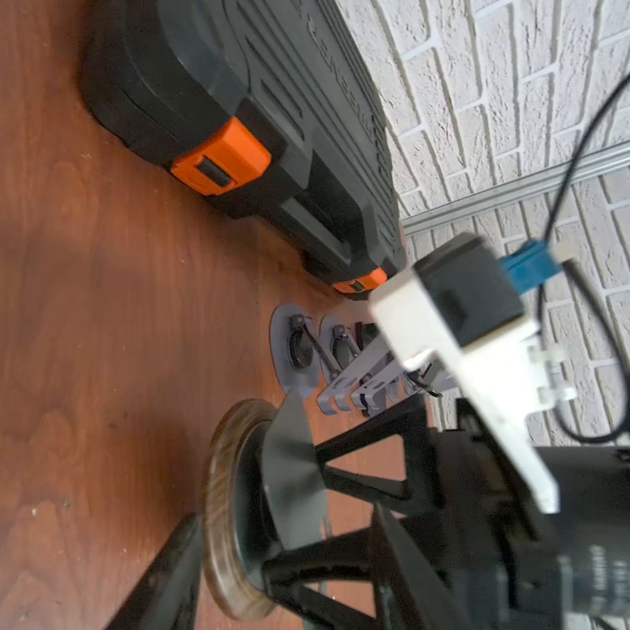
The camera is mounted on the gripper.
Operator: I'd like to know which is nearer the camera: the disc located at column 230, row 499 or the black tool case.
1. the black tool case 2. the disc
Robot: 2
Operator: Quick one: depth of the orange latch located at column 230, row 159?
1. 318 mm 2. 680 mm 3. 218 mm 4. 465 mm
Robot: 3
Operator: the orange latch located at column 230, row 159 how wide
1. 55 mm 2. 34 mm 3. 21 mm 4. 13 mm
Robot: 2
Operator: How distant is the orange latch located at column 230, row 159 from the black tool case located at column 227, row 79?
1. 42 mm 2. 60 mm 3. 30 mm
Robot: 1
